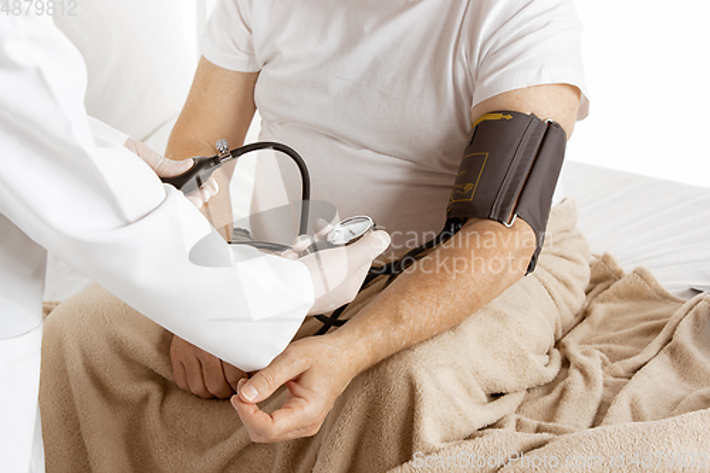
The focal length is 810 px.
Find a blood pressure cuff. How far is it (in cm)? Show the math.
Position in the image: (510, 172)
Endpoints: (493, 219), (531, 114)
Apparent size = √((531 − 493)² + (219 − 114)²) = 112 px
Actual size ≈ 13.0 cm
Depth = focal length × actual size / apparent size = 810 × 13.0 / 112 = 94.0 cm
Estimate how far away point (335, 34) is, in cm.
113.2
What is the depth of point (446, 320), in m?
0.918
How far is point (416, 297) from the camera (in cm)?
91.3
